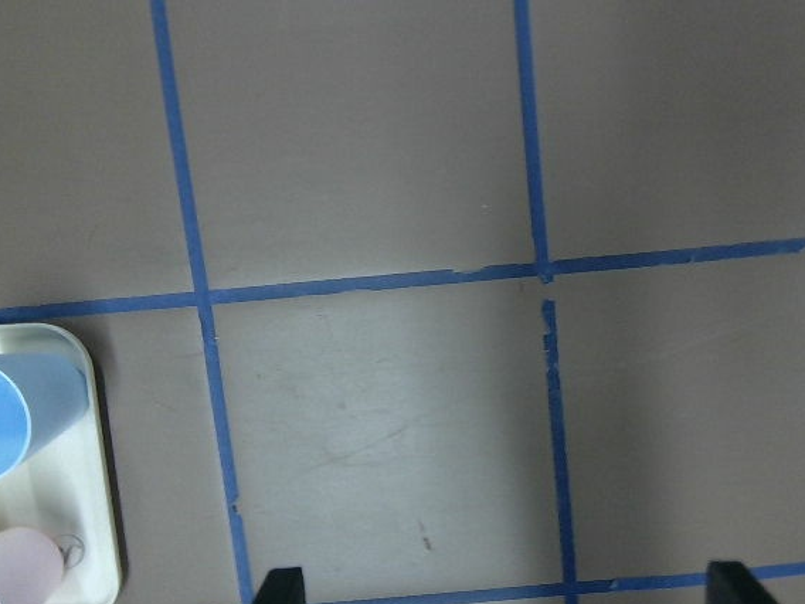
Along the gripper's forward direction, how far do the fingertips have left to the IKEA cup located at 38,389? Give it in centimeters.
24.6 cm

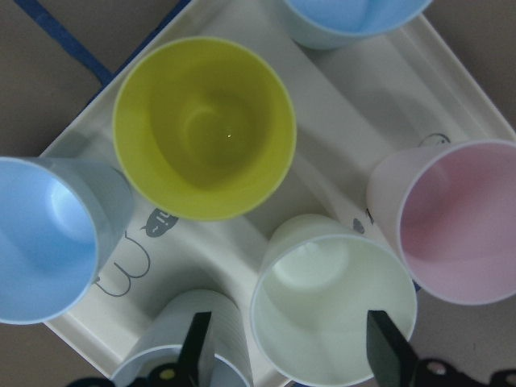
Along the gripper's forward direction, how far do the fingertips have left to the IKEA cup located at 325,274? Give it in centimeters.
8.9 cm

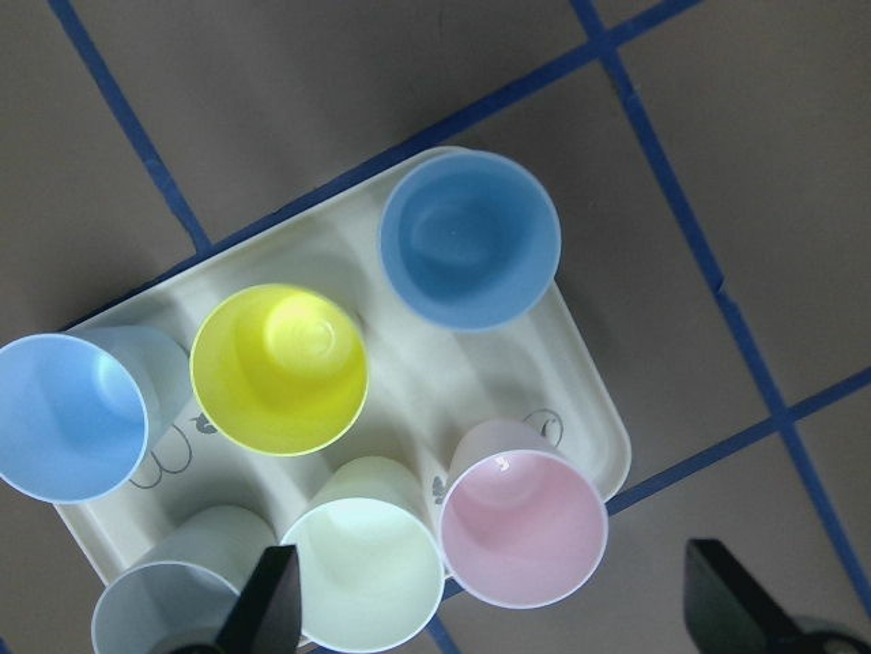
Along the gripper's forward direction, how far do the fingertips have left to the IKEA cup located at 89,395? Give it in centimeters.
17.8 cm

